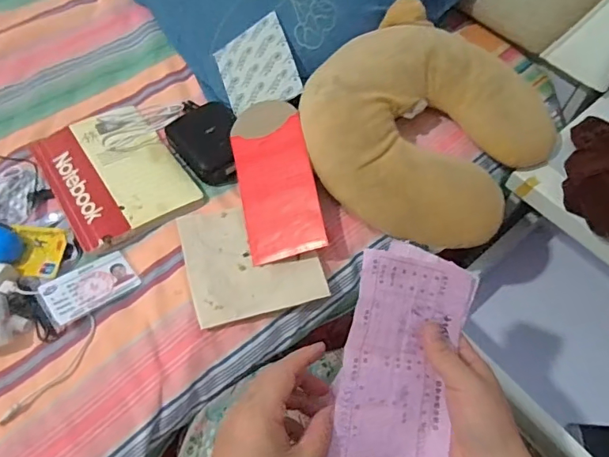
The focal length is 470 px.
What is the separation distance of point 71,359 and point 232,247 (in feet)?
0.629

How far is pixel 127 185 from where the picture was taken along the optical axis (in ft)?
1.790

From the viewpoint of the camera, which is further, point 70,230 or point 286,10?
point 286,10

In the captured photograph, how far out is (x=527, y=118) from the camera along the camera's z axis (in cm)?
55.3

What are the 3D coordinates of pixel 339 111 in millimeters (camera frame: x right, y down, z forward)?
(38, -128, 514)

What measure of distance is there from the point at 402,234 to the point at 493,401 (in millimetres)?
217

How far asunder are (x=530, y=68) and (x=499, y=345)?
15.20 inches

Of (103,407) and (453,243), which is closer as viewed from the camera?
(103,407)

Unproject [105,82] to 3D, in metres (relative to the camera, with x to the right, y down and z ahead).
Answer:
(-0.271, -0.199, 0.645)

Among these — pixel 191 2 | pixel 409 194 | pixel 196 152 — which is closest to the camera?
pixel 409 194

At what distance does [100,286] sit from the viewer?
484 millimetres

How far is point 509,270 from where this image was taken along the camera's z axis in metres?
0.670

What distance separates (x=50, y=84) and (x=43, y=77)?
2.2cm

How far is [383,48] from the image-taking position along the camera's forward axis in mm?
555

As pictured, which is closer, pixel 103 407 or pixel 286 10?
pixel 103 407

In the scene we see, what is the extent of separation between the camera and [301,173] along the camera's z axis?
51.9cm

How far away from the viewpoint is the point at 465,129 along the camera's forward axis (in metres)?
0.568

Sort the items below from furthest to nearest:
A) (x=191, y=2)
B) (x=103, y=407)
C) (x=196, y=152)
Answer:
(x=191, y=2) → (x=196, y=152) → (x=103, y=407)

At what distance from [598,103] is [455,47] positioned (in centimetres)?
21.7

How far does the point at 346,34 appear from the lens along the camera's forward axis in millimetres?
600

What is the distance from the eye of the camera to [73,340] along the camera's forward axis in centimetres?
46.5

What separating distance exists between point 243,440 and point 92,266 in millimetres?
287

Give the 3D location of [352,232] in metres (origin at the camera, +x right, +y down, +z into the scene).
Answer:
(0.055, 0.004, 0.539)
